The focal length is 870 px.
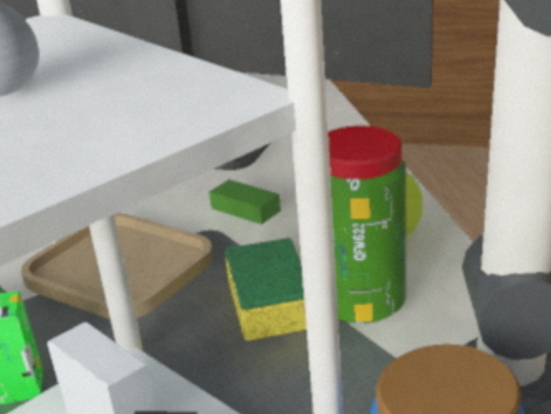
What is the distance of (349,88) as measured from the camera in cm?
284.5

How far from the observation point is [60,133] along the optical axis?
390mm

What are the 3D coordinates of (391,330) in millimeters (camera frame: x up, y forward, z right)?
(-97, 673, 91)

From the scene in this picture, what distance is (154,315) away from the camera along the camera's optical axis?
2.358 feet

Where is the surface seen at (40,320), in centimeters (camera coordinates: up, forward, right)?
(-9.1, 72.7, -18.5)

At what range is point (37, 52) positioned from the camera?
42.2cm

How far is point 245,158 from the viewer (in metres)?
0.937

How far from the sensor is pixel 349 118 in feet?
3.395

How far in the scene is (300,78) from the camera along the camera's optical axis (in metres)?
0.397

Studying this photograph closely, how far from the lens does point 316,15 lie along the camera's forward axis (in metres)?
0.386

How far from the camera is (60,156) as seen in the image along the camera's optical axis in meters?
0.370
